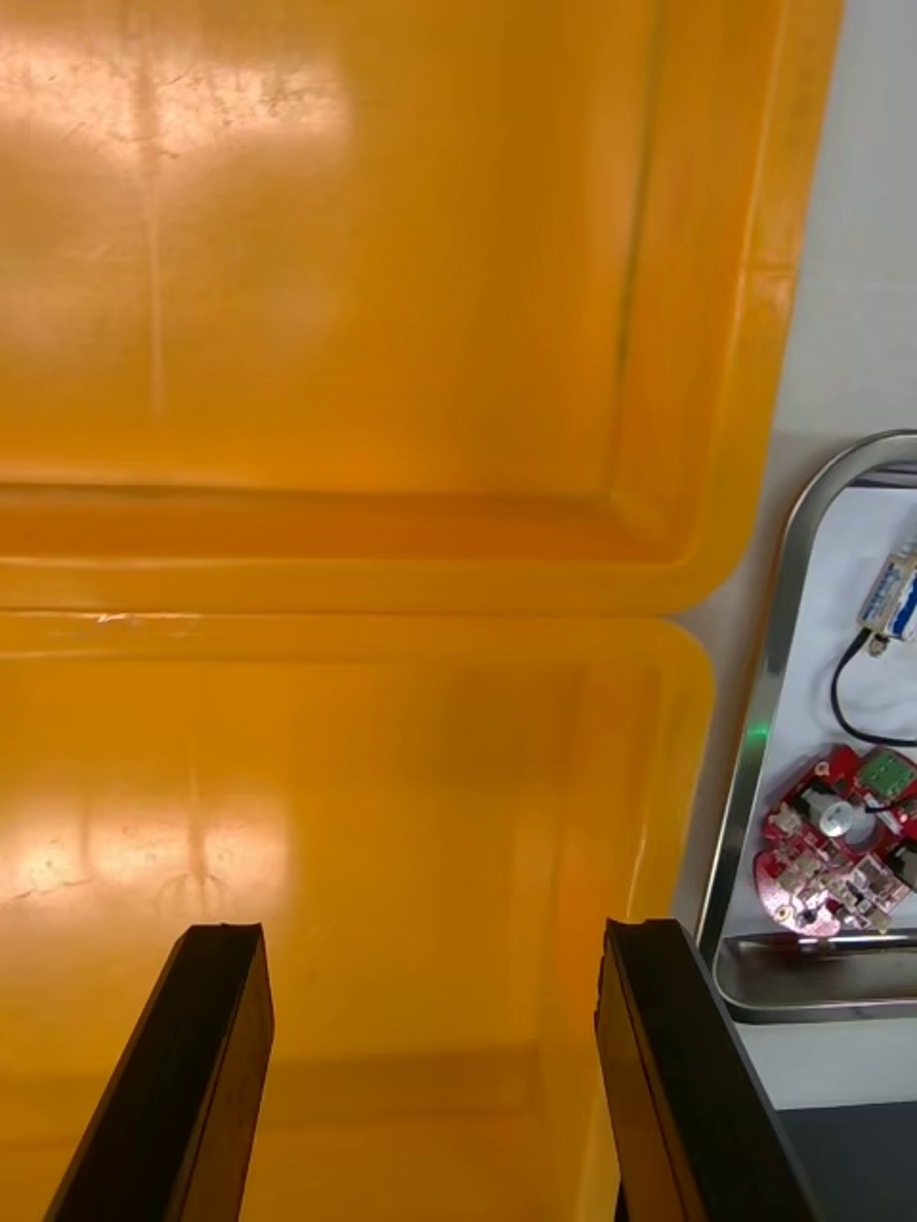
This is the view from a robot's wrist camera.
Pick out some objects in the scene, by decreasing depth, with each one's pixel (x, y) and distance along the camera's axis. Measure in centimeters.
silver metal tray: [763, 976]; 33.2 cm
red circuit board: [833, 837]; 31.7 cm
yellow plastic bin: [432, 827]; 30.6 cm
yellow plastic bin: [358, 306]; 24.0 cm

